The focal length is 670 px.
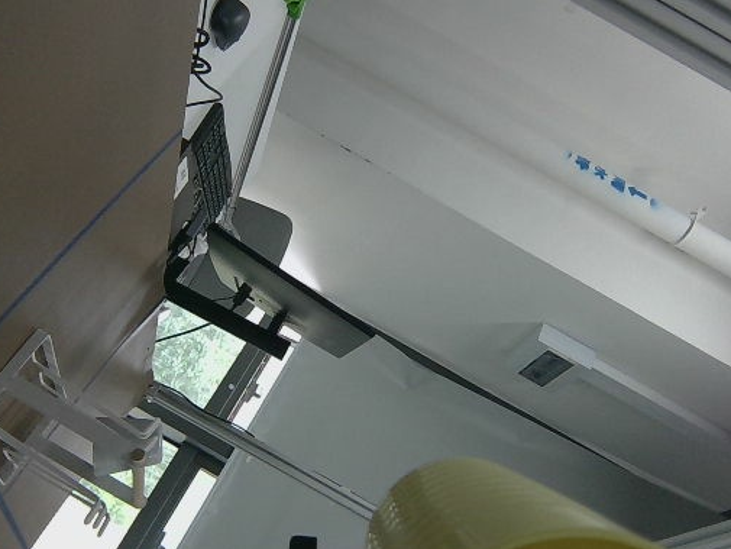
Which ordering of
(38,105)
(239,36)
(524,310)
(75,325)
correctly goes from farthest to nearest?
(524,310), (239,36), (75,325), (38,105)

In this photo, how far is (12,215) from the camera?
21.08 inches

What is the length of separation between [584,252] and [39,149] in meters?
2.257

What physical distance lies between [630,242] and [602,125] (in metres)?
0.507

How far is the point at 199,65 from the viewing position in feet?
2.752

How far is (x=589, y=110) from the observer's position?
9.016 feet

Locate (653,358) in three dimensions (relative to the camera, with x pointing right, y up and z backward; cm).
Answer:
(108.4, -31.8, -259.4)

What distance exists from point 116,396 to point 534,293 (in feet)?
5.806

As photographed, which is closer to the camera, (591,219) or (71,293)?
(71,293)

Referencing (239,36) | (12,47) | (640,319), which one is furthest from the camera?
(640,319)

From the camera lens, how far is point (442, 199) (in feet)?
8.027

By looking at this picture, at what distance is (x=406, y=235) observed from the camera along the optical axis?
263.5 centimetres

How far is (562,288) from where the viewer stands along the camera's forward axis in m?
2.514

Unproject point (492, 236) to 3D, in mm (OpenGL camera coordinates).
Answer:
(457, 135, -2460)

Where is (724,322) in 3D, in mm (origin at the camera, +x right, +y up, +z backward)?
(1321, -177, -2552)

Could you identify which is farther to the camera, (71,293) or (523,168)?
(523,168)

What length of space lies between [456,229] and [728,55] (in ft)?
6.601

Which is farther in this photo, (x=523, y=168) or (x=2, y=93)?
(x=523, y=168)

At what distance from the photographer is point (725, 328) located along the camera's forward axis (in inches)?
100.09

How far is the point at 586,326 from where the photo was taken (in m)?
2.604

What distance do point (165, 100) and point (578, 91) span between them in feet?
7.593

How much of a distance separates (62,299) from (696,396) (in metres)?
2.542

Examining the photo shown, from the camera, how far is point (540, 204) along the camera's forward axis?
2.577 m
